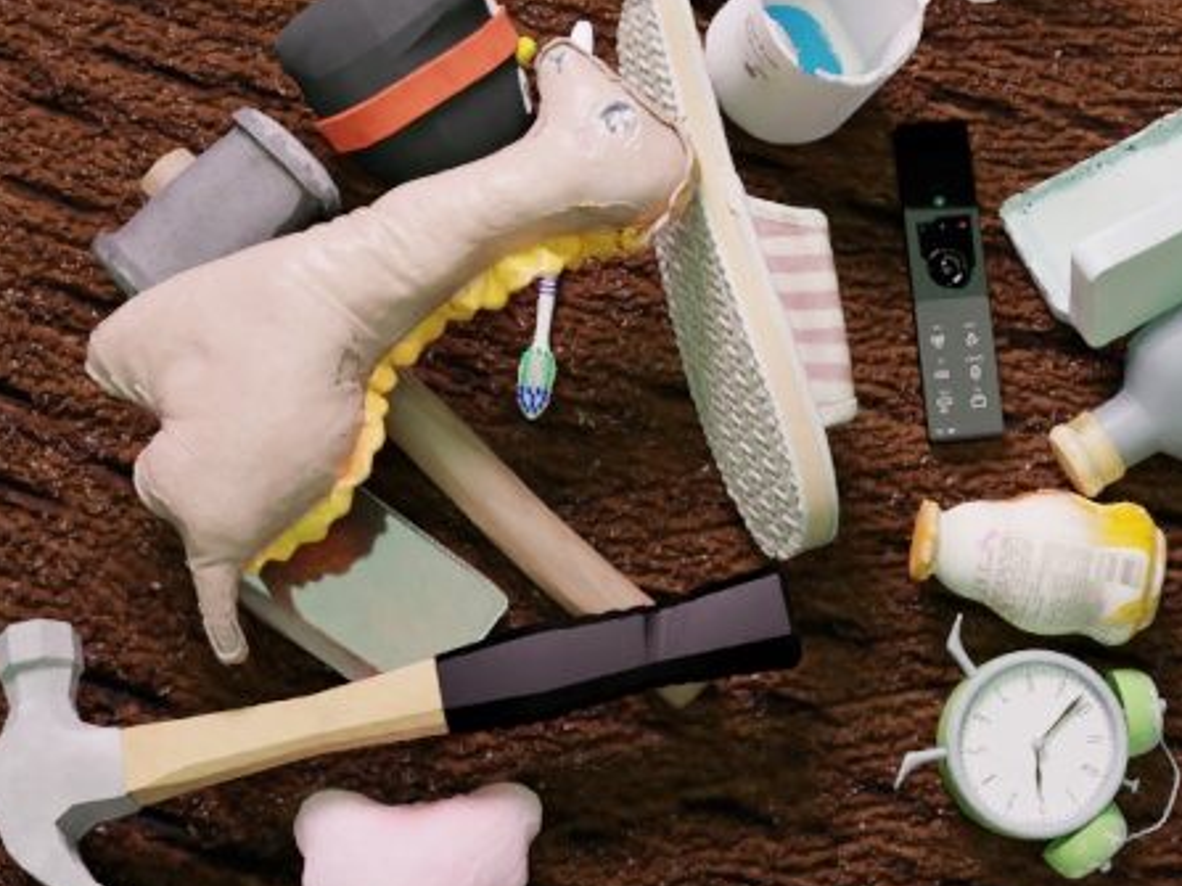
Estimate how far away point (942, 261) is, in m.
1.11
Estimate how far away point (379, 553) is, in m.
1.03
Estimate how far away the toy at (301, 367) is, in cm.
100.0
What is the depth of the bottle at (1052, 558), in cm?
106.8
